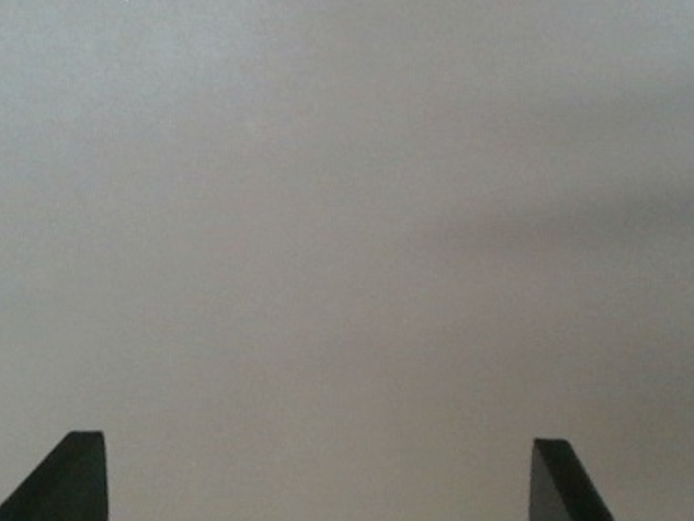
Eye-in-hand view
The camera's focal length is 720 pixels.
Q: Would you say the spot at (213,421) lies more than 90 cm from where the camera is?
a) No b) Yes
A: a)
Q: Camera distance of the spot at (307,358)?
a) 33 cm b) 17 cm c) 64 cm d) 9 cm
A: c)
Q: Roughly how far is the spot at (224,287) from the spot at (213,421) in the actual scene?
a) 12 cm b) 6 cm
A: a)
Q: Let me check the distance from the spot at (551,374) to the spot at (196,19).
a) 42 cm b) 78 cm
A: a)
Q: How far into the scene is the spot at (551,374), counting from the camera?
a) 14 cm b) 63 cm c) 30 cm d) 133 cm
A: b)
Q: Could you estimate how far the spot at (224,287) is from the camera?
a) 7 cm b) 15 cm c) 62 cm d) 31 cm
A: c)
